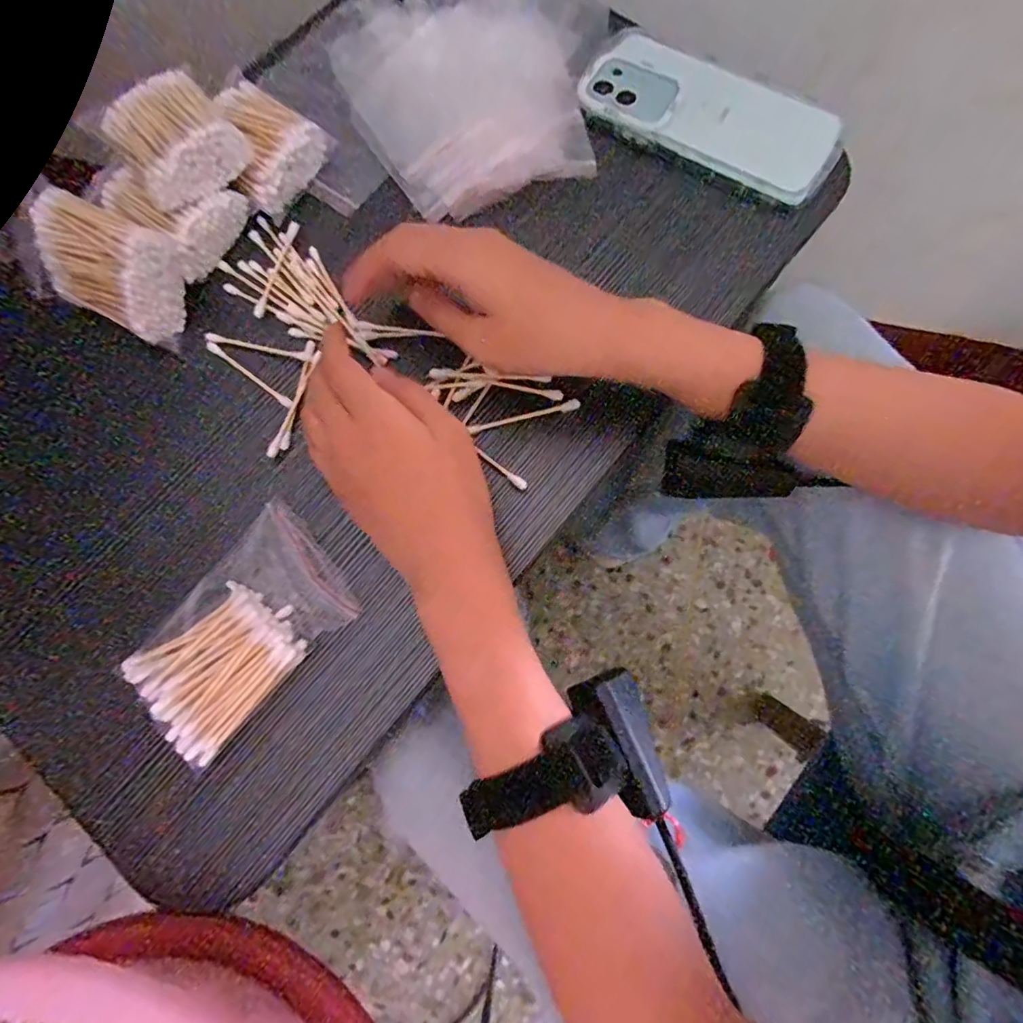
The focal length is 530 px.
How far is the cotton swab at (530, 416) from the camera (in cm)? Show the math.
Opposite edges: (468, 431), (580, 403)
Real size ≈ 6.6 cm
Size in the image = √((580 - 468)² + (431 - 403)²) = 115 px
Depth = focal length · real size / size in the image = 530 · 6.6 / 115 = 30.4 cm
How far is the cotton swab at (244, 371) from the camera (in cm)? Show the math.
Opposite edges: (205, 339), (289, 406)
Real size ≈ 6.4 cm
Size in the image = √((289 - 205)² + (406 - 339)²) = 107 px
Depth = focal length · real size / size in the image = 530 · 6.4 / 107 = 31.7 cm
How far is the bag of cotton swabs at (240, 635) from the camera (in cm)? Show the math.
Opposite edges: (322, 550), (152, 721)
Real size ≈ 12.3 cm
Size in the image = √((322 - 152)² + (721 - 550)²) = 241 px
Depth = focal length · real size / size in the image = 530 · 12.3 / 241 = 27.0 cm
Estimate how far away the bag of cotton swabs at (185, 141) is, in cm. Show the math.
Opposite edges: (135, 85), (216, 191)
Real size ≈ 7.7 cm
Size in the image = √((216 - 135)² + (191 - 85)²) = 133 px
Depth = focal length · real size / size in the image = 530 · 7.7 / 133 = 30.7 cm
